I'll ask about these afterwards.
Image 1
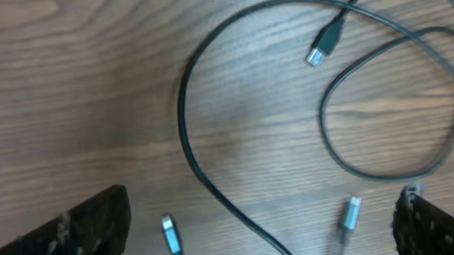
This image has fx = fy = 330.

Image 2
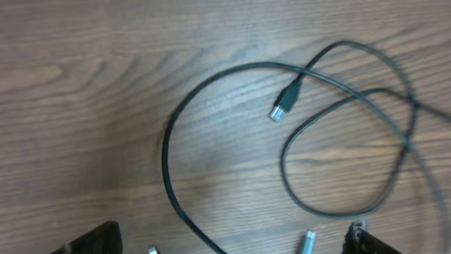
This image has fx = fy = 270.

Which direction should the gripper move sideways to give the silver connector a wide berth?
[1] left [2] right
[1]

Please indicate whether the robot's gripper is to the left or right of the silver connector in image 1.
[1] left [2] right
[1]

